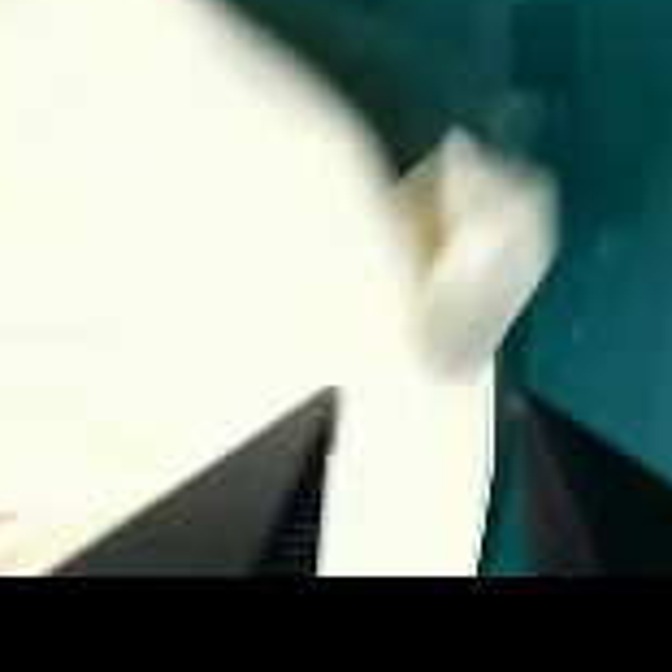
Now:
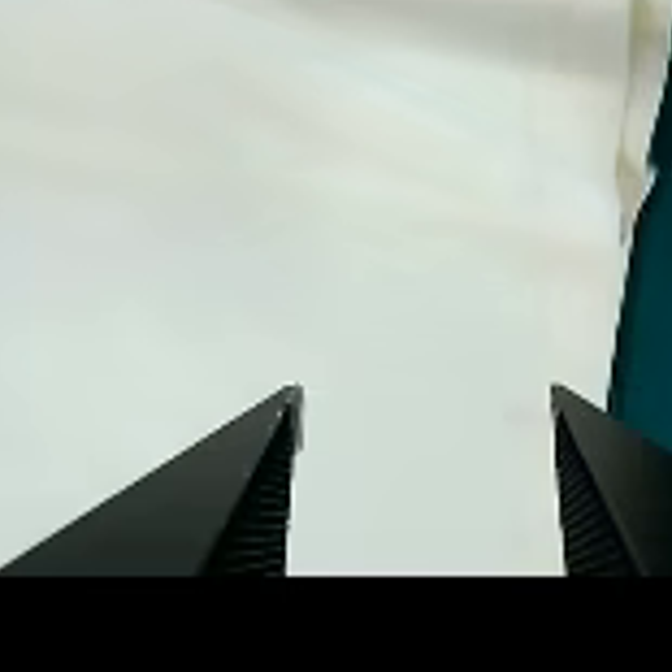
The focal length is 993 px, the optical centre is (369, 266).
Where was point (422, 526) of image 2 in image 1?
out of view
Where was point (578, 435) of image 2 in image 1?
on the gripper
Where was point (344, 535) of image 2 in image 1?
out of view
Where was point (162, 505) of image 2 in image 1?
on the gripper
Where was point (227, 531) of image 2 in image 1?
on the gripper
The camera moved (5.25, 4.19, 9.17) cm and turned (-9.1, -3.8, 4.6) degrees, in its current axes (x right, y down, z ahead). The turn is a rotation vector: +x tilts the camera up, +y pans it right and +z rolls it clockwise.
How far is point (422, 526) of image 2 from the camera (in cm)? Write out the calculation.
Match in image 1: out of view, so can't triangulate
Depth by eye ~ 32.7 cm
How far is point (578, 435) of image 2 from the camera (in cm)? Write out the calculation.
Match in image 1: it moves with the camera, so can't triangulate
Depth by eye ~ 14.3 cm
